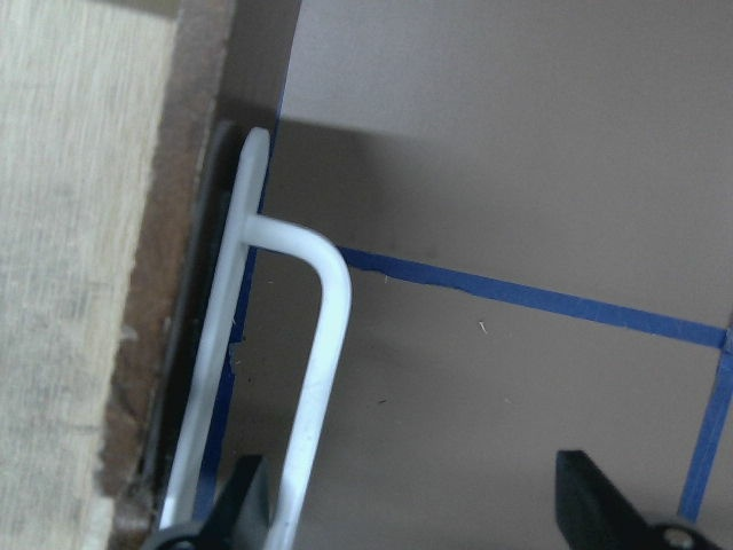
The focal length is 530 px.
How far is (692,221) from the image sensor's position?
0.244m

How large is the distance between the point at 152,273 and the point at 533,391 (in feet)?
0.675

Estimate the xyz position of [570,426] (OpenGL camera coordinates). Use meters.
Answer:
(0.098, -0.072, -0.257)

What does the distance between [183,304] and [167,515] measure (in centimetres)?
5.7

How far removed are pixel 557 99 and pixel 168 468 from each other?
220 mm

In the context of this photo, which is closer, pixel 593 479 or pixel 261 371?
pixel 593 479

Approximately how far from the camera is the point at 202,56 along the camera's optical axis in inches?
3.75

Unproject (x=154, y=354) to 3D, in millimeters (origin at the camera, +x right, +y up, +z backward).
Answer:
(-41, -15, -102)

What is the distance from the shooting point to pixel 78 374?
0.547 feet

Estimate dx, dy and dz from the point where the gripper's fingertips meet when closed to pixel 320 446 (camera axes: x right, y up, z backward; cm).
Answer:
(-3.7, -2.8, -11.0)

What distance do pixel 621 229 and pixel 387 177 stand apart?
0.112m

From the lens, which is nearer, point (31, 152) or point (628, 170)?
point (31, 152)

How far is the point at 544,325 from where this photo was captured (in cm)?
25.4

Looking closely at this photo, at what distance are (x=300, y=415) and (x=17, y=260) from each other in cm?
10.2

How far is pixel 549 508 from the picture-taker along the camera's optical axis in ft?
0.857

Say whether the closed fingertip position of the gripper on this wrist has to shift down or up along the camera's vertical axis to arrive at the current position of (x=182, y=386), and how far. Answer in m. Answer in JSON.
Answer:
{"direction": "up", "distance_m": 0.032}

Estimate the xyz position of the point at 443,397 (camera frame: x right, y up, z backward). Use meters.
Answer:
(0.037, -0.059, -0.262)

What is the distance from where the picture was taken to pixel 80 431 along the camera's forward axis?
169 mm

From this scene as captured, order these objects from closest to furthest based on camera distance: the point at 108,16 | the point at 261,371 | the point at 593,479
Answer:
the point at 593,479
the point at 108,16
the point at 261,371

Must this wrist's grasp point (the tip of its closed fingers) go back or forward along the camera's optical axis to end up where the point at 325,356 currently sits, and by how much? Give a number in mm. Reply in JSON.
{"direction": "back", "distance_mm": 29}

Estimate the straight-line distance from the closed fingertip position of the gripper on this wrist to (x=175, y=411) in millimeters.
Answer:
73

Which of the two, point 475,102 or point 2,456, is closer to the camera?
point 2,456

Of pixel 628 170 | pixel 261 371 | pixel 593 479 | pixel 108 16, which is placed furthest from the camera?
pixel 261 371

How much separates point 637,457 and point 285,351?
17.8 centimetres

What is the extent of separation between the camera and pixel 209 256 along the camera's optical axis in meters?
0.121

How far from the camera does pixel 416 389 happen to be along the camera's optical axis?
0.263m

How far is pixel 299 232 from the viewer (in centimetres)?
12.8
